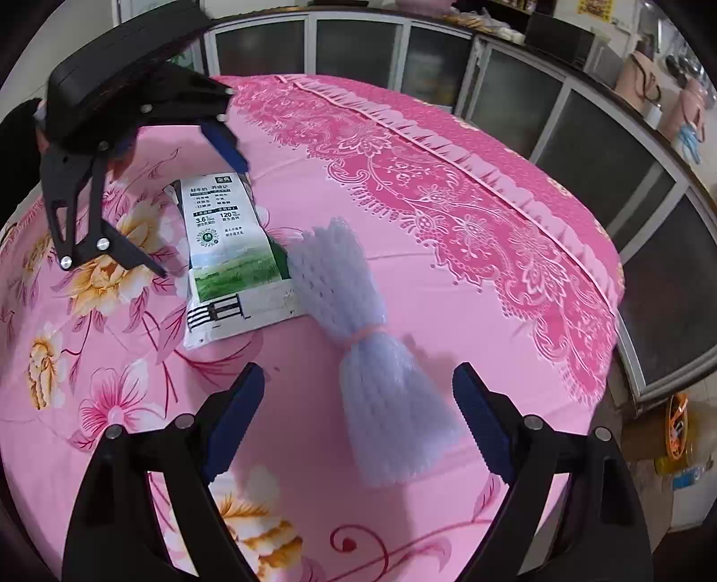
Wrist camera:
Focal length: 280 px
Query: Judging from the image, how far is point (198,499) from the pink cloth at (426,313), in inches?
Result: 6.5 in.
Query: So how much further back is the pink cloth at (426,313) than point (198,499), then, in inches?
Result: 5.5 in.
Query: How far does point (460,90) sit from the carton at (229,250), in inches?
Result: 69.1 in.
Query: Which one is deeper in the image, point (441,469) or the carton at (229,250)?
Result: The carton at (229,250).
